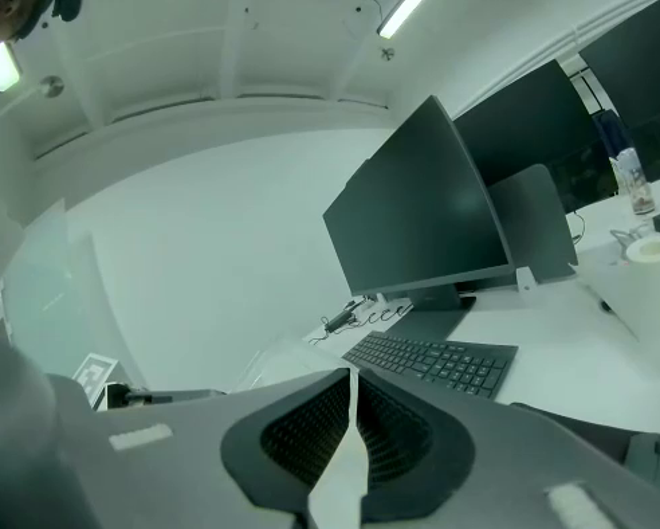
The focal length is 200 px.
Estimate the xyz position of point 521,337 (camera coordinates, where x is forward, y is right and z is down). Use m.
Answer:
(0.234, 0.311, 0.121)

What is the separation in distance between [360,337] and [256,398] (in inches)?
24.11

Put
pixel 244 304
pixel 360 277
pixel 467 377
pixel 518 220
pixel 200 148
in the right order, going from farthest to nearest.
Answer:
pixel 200 148
pixel 244 304
pixel 360 277
pixel 518 220
pixel 467 377

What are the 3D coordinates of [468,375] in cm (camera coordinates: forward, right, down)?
(22.6, 19.5, 16.1)

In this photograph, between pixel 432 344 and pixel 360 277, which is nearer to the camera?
pixel 432 344

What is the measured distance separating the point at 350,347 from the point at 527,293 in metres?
0.507

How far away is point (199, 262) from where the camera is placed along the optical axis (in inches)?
56.99

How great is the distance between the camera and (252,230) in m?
1.652

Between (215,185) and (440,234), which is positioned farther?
(215,185)

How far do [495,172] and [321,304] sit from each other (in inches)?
59.03

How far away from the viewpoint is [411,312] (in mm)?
575

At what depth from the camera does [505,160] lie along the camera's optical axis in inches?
14.51

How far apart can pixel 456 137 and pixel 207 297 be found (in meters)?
1.662

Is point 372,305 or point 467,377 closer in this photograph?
point 467,377

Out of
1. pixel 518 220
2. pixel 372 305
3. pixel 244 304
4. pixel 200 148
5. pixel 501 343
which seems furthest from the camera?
pixel 200 148

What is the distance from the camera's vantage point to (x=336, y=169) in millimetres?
2104

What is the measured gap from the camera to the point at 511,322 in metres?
0.279

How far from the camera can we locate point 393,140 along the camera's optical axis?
34.9 cm

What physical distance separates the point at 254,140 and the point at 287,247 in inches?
47.36

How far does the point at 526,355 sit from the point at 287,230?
1.741 meters

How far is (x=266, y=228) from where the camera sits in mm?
1693

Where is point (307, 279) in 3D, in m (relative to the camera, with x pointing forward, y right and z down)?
(1.704, -0.187, 0.128)

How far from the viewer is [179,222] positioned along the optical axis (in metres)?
1.455
